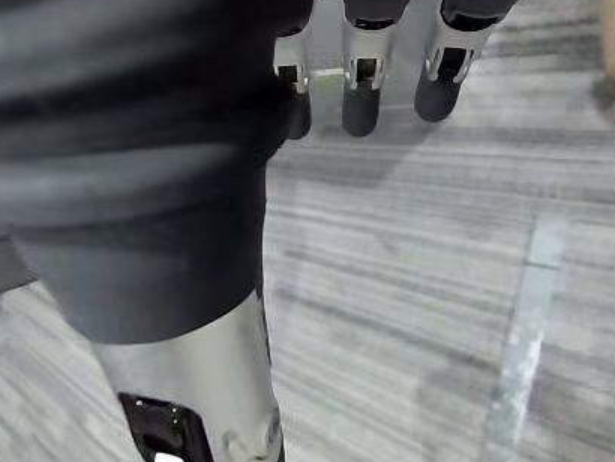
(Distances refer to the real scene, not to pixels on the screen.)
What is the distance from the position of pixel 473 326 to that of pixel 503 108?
30.9cm

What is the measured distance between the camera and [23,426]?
112.9 cm

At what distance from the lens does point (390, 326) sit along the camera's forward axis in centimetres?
68.7

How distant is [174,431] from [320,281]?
28.92 inches

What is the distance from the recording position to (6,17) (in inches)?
1.65

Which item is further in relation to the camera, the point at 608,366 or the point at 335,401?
the point at 335,401

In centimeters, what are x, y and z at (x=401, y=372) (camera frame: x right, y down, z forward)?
(14.0, 21.1, 66.4)

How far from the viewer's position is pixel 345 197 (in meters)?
0.795

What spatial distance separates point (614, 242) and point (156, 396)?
60.0 centimetres

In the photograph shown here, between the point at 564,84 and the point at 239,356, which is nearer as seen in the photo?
the point at 239,356

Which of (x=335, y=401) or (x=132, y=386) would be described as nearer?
(x=132, y=386)

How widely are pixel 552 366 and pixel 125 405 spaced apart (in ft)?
1.953

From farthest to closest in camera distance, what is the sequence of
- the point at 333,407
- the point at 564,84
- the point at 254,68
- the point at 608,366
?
the point at 333,407 → the point at 564,84 → the point at 608,366 → the point at 254,68

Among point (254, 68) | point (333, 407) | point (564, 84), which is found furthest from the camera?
point (333, 407)

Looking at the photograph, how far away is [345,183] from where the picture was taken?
2.629 ft

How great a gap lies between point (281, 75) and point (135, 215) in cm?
8.8

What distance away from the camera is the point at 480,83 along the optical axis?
26.24 inches

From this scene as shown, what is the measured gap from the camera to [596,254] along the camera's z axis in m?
0.533

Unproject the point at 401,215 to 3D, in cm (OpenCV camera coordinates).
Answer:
(14.9, -2.5, 71.1)

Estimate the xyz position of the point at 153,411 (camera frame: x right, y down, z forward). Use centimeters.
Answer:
(-2.1, 2.5, 6.3)

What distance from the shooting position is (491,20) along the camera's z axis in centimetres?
12.5

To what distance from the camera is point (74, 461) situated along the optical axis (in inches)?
38.85
